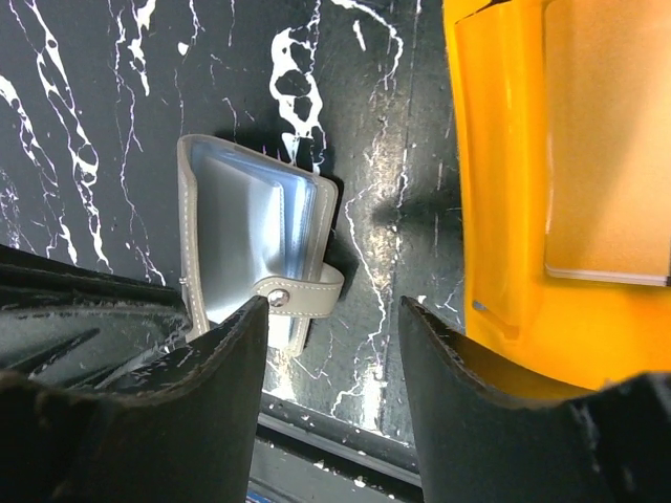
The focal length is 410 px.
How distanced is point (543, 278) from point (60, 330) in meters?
0.17

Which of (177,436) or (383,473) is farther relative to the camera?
(383,473)

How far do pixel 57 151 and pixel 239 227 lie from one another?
6.20 inches

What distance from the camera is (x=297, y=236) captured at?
0.19 metres

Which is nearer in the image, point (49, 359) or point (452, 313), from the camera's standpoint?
point (49, 359)

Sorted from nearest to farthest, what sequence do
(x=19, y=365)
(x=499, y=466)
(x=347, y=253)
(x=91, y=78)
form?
(x=499, y=466) < (x=19, y=365) < (x=347, y=253) < (x=91, y=78)

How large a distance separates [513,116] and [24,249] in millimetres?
369

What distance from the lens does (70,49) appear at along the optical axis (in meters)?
0.23

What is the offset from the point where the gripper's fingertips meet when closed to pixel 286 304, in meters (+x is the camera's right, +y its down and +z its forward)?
(-0.022, 0.002, 0.035)

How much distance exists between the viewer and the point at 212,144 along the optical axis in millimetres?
188

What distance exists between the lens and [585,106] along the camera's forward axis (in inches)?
4.93

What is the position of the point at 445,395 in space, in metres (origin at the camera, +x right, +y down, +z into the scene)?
(0.022, 0.029, 0.085)

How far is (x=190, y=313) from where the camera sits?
17.1 cm

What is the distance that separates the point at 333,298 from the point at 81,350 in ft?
0.34

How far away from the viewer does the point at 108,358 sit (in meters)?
0.15

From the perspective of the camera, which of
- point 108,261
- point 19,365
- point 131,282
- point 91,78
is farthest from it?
point 108,261

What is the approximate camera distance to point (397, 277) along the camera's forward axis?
7.43 inches

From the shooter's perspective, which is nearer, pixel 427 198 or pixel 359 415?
pixel 427 198

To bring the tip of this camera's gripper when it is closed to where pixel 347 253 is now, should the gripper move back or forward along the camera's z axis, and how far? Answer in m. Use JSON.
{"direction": "forward", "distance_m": 0.046}

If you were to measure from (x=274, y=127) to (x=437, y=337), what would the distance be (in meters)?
0.13

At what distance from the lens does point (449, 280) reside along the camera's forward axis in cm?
17.8

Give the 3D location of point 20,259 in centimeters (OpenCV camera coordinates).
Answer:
(-11.4, 0.1, 14.5)

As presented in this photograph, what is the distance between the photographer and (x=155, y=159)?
227 millimetres

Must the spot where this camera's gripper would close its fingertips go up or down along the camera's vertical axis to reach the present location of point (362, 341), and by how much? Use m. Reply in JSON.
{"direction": "down", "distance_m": 0.024}

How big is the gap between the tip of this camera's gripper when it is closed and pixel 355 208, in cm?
5.5

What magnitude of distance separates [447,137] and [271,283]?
9.3cm

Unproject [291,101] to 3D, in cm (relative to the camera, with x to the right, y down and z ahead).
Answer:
(-2.1, -6.8, 17.9)
